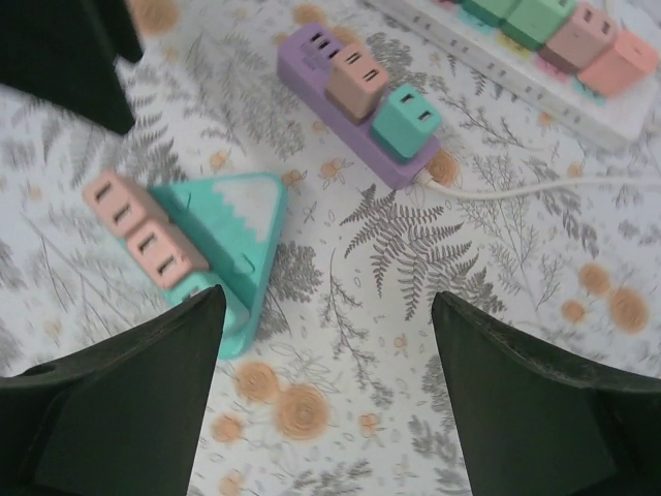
### in the photo, does the pink USB plug @ (159, 247) have to go down or up to get to the teal plug @ (407, 119)?
up

### Toward which side of the frame must the pink USB plug @ (159, 247) be moved to get to the teal plug @ (407, 119)? Say left or right.
right

### Assess: is the pink USB plug @ (159, 247) narrow enough for a finger spread of 2.5 centimeters?
no

### Robot gripper fingers open to 9 centimeters: is the teal plug @ (407, 119) too wide to fit between them?
no

